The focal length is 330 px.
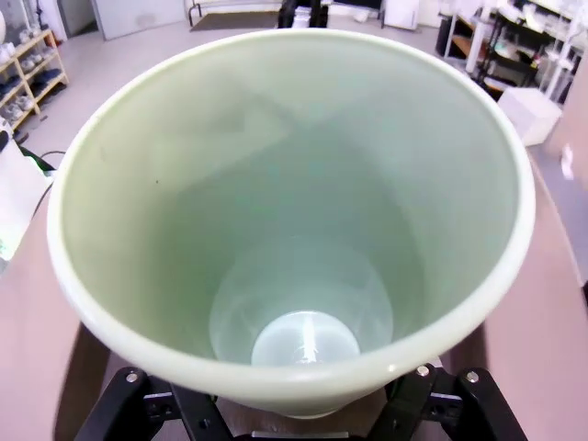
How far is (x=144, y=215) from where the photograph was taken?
10.1 centimetres

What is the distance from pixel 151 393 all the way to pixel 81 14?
17.204 feet

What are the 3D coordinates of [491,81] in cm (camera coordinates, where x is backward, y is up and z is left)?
(-205.5, 113.2, -149.8)

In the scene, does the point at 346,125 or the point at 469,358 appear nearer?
the point at 346,125

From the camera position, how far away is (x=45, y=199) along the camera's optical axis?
0.314 metres

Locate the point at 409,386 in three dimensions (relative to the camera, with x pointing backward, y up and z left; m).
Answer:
(-0.086, -0.046, -0.033)

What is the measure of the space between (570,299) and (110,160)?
360mm

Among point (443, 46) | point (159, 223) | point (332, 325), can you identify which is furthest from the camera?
point (443, 46)

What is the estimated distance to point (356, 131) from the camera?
116 millimetres

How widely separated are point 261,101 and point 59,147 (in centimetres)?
231.2

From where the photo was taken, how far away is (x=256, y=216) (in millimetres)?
141

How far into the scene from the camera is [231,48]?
3.97 inches

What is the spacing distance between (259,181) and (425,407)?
10.2 centimetres

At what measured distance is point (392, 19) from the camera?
282.3 centimetres

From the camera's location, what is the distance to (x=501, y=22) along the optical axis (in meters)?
1.623

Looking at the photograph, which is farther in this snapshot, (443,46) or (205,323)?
(443,46)

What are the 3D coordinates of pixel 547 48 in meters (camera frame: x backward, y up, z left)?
(-1.697, 1.361, -1.893)

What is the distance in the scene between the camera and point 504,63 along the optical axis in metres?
1.801

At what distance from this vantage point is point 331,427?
0.186 m

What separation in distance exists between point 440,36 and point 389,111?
321.3cm

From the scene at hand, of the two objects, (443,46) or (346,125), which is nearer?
(346,125)

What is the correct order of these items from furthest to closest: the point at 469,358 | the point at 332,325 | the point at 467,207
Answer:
the point at 469,358, the point at 332,325, the point at 467,207

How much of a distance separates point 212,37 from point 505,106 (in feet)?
8.508
